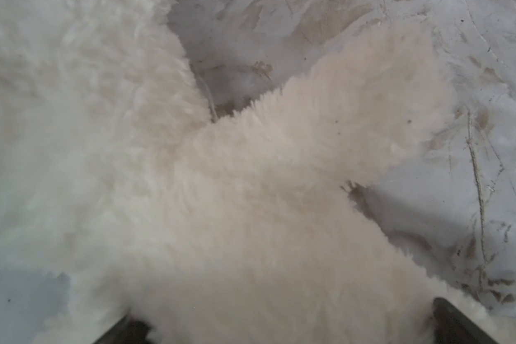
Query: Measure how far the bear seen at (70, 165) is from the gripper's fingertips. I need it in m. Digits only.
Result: 0.084
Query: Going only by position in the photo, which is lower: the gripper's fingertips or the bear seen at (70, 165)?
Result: the gripper's fingertips
